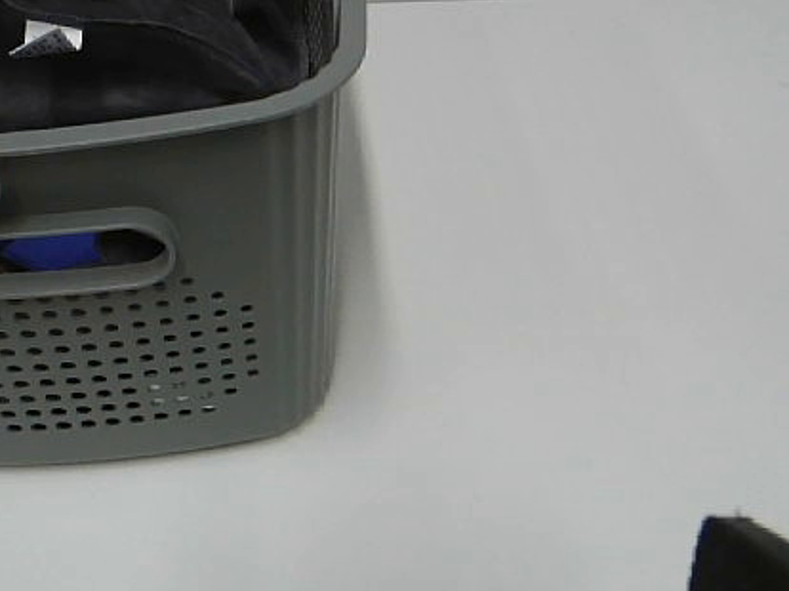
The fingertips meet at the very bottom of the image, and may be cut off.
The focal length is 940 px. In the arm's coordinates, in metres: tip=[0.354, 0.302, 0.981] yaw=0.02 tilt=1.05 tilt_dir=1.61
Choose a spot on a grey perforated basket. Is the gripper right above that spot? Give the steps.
Grey perforated basket: pixel (75, 353)
Where the gripper would land: below the picture
Error right in the picture ≈ -0.094 m
Error up in the picture ≈ 0.174 m
Picture right, in the arm's axes = (cos(yaw), sin(yaw)) = (cos(0.02), sin(0.02)) = (1.000, 0.020)
Picture up, in the arm's axes = (-sin(yaw), cos(yaw)) = (-0.020, 1.000)
Move = error right × picture right + error up × picture up = -0.094 × (1.000, 0.020) + 0.174 × (-0.020, 1.000) = (-0.097, 0.172) m
New position = tip + move = (0.354, 0.302) + (-0.097, 0.172) = (0.257, 0.474) m
Distance to move = √((-0.097)² + 0.172²) = 0.197 m
Lined up (within 0.02 m)? 0.197 ≥ 0.02, so no
